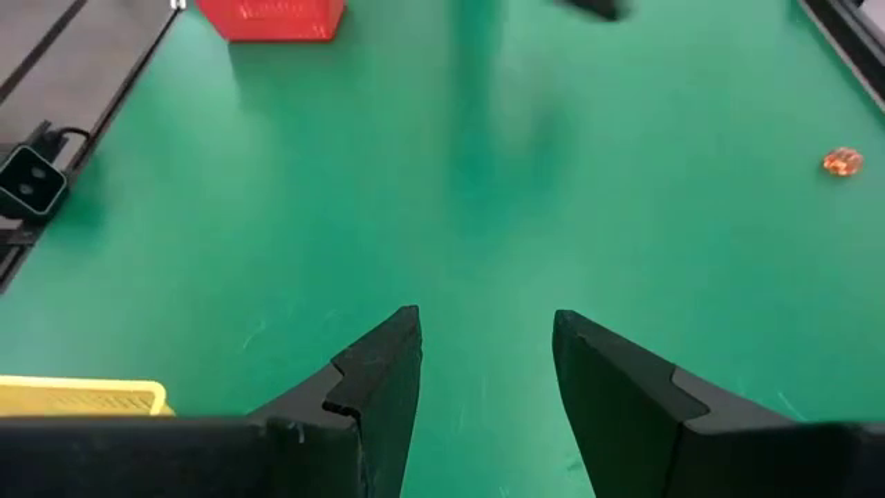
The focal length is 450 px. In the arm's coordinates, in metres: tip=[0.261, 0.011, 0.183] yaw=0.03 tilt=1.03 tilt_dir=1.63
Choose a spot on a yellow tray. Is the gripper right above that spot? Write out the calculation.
Yellow tray: at (32, 394)
Going straight down, the gripper lands at: (484, 483)
Error right in the image: about -0.234 m
Error up in the image: about 0.033 m
Image right, in the arm's axes = (cos(yaw), sin(yaw)) = (cos(0.03), sin(0.03)) = (1.000, 0.030)
Image up, in the arm's axes = (-sin(yaw), cos(yaw)) = (-0.030, 1.000)
Move = error right * image right + error up * image up = -0.234 * (1.000, 0.030) + 0.033 * (-0.030, 1.000) = (-0.235, 0.026) m
Target = tip + move = (0.261, 0.011) + (-0.235, 0.026) = (0.026, 0.037) m
Distance to move = sqrt((-0.235)^2 + 0.026^2) = 0.236 m
Lined up (within 0.02 m)? 0.236 >= 0.02, so no
